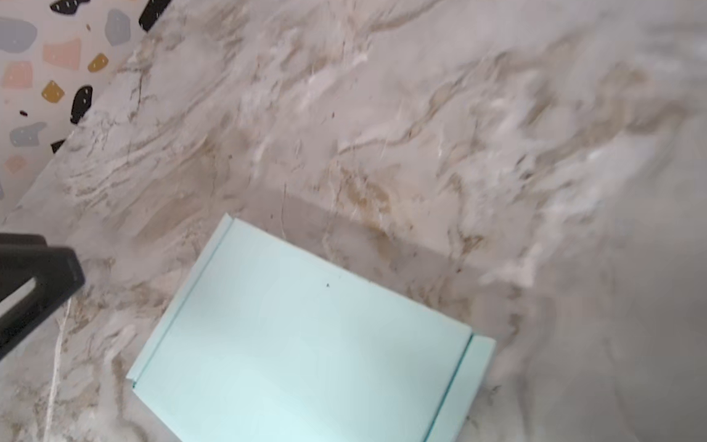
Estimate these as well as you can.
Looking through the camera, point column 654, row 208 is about 20.4 centimetres away.
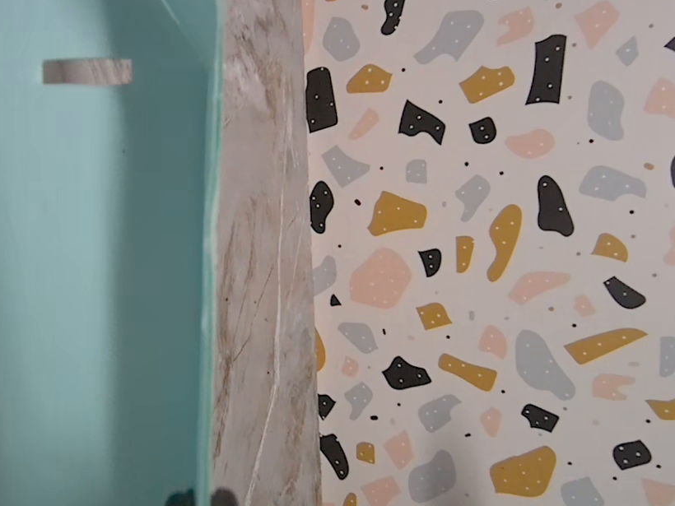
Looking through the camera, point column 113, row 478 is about 11.4 centimetres away.
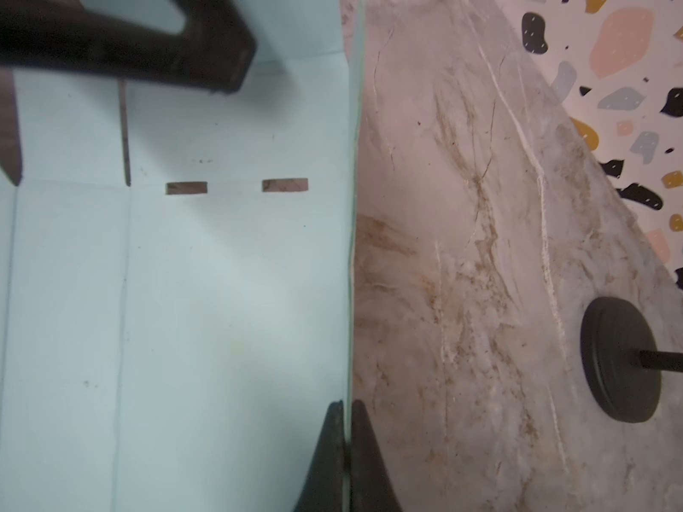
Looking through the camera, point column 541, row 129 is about 32.0 centimetres away.
